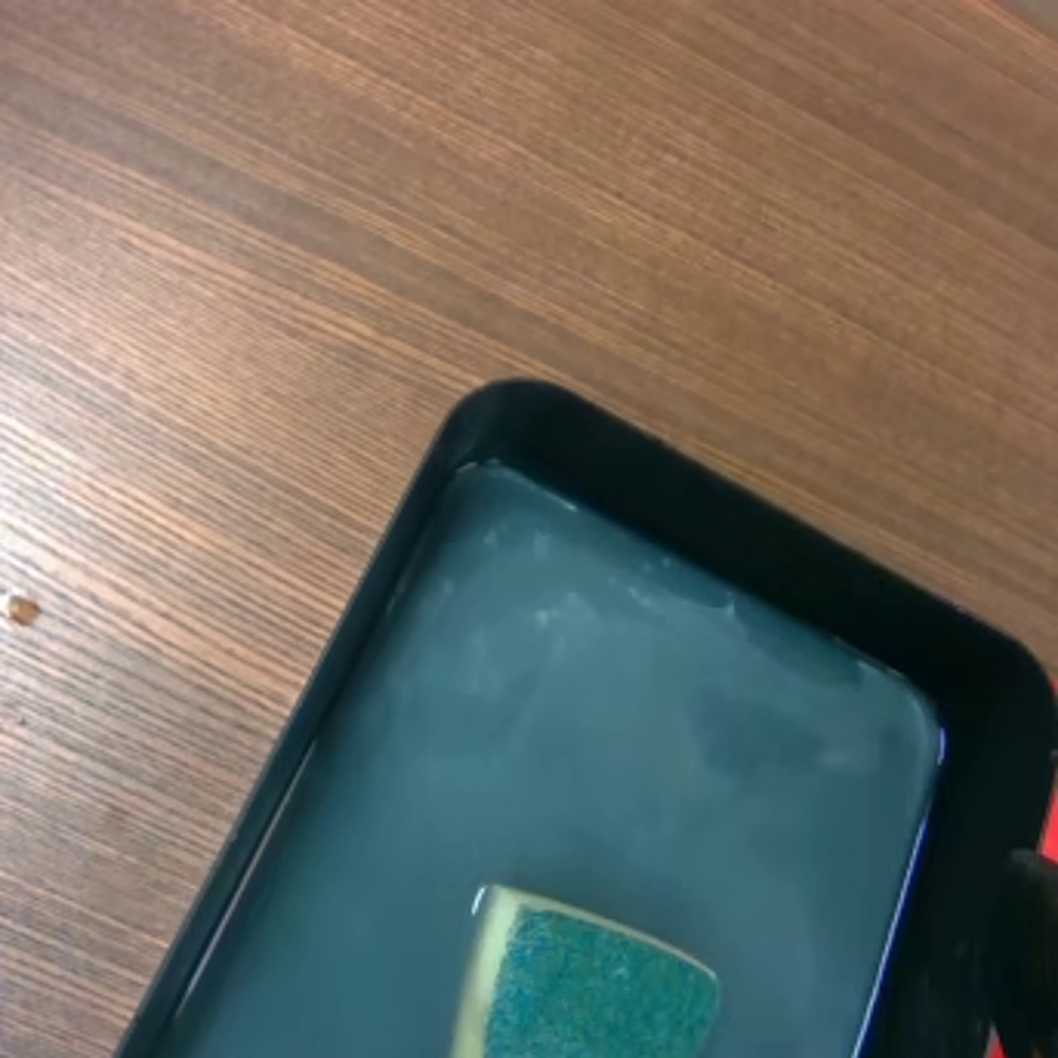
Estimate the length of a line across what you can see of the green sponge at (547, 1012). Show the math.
True size ≈ 6.4 cm
Edge pixels: (462, 996), (702, 1043)
Size in the image = √((702 - 462)² + (1043 - 996)²) = 245 px
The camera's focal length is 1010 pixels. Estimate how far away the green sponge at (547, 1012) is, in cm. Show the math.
Distance from the camera = focal length · true size / size in the image = 1010 · 6.4 / 245 = 26.4 cm
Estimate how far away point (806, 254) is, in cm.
34.0
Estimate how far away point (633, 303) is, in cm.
31.8
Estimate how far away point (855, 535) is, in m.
0.32
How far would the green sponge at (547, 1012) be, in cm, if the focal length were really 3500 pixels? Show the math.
Distance from the camera = focal length · true size / size in the image = 3500 · 6.4 / 245 = 91.4 cm
